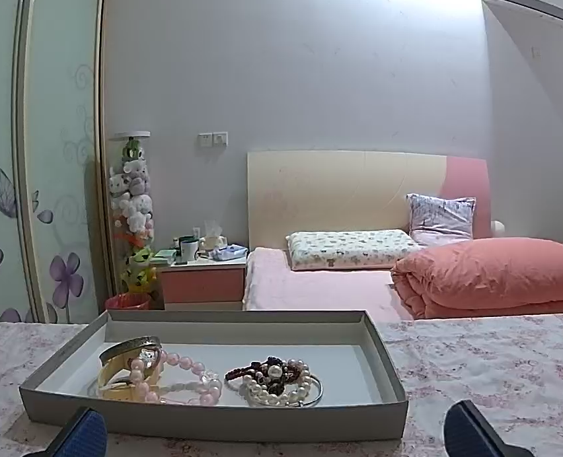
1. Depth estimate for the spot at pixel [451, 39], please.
Depth: 7.4 ft.
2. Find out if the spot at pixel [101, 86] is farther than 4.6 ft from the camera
Yes
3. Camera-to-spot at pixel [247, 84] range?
About 7.5 ft from the camera.
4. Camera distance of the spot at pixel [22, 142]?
Looks like 4.6 ft.
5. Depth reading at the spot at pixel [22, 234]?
4.8 ft from the camera.
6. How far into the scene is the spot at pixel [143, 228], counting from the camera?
Depth: 7.1 ft.
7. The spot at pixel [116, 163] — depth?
Roughly 7.1 ft.
